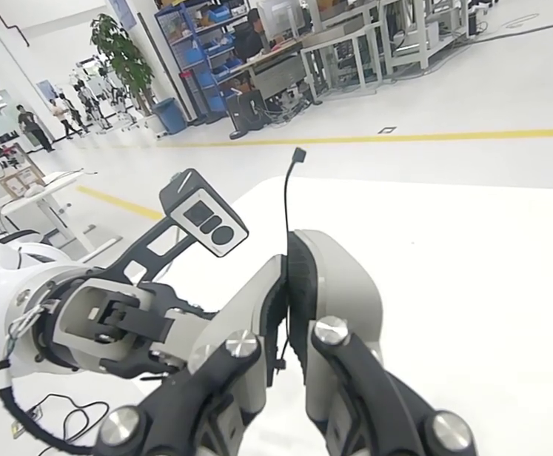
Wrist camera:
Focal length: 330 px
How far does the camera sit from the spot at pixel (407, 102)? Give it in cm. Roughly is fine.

Approximately 306 centimeters

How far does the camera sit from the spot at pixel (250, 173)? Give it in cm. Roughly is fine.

Approximately 290 centimeters

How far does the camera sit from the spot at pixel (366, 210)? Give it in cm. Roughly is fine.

Approximately 64 centimeters

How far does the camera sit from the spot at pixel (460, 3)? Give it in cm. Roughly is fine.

Approximately 368 centimeters

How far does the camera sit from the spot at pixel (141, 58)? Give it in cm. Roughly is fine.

Approximately 476 centimeters

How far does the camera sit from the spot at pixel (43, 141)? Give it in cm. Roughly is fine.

Approximately 587 centimeters

